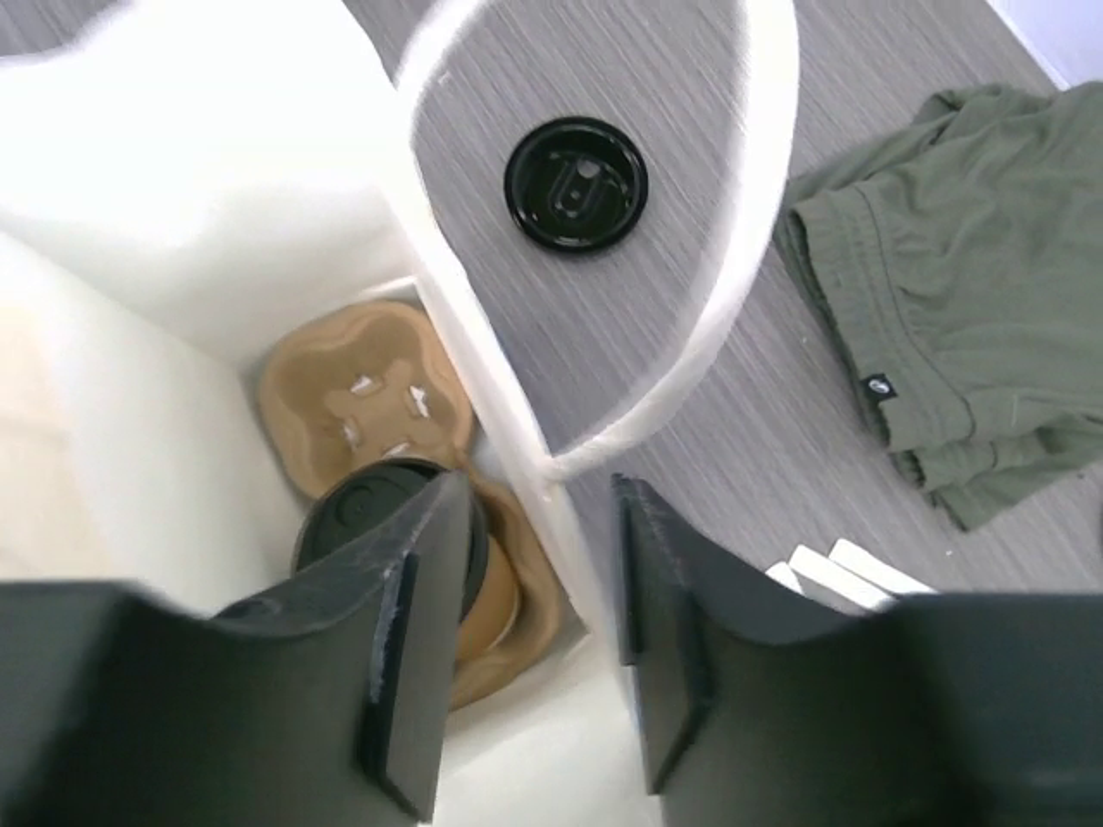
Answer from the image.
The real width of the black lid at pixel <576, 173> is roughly 88 mm.
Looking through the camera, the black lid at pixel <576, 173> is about 433 mm away.
